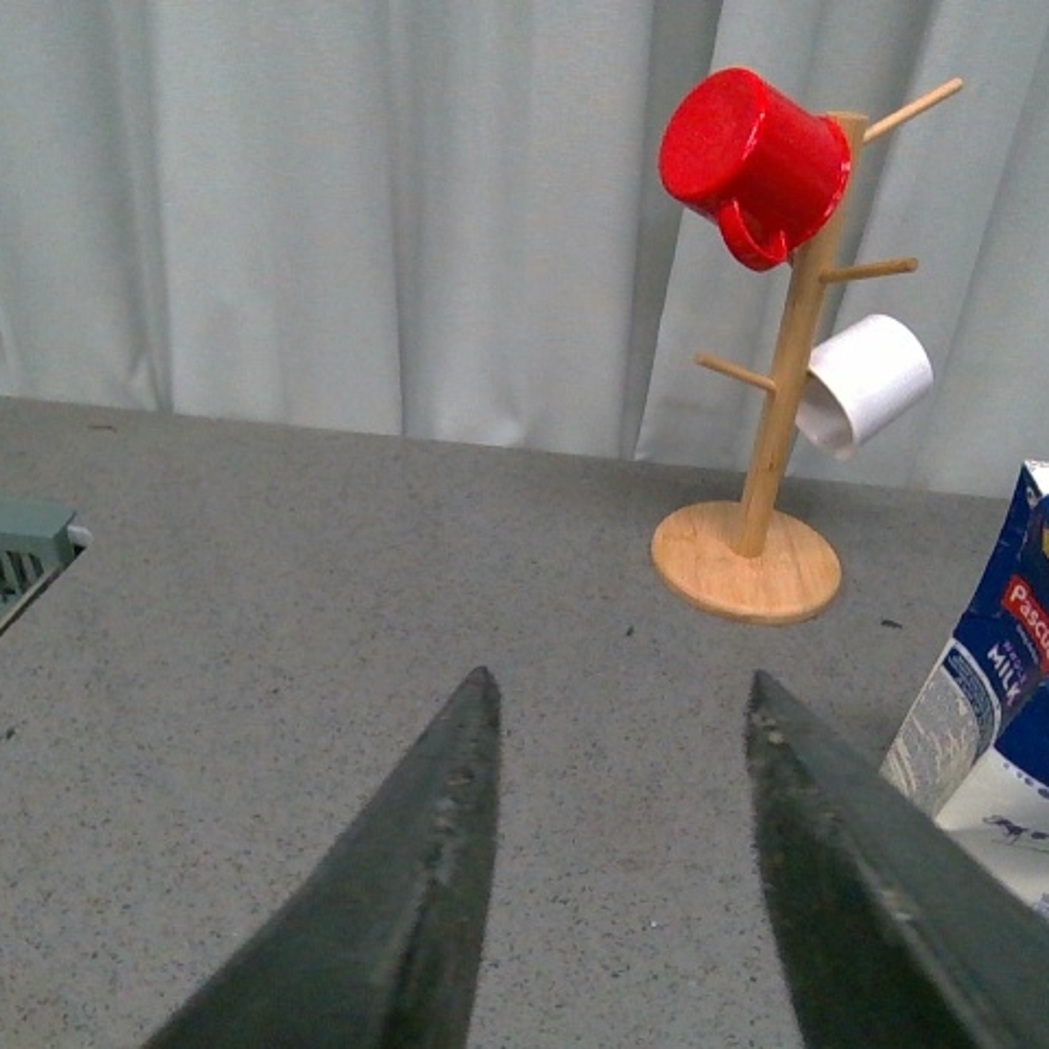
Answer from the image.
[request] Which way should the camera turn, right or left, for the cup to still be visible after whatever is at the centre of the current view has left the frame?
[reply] right
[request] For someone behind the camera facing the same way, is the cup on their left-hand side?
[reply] no
